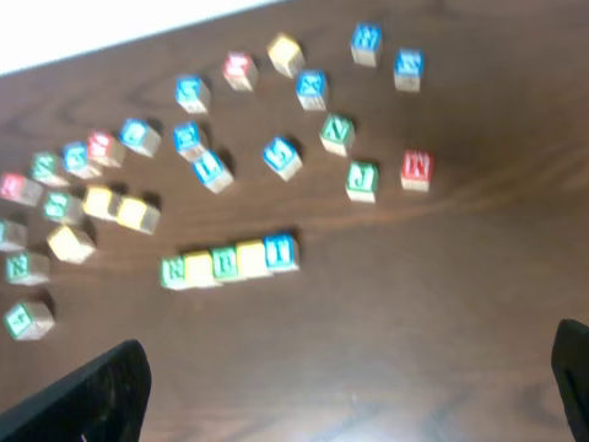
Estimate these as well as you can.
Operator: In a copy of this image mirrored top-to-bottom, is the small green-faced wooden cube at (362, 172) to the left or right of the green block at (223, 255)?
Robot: right
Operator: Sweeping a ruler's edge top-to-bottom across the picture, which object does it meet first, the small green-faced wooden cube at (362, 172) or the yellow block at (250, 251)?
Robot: the small green-faced wooden cube
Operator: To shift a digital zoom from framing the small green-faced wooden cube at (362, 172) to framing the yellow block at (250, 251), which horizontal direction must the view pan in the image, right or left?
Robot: left
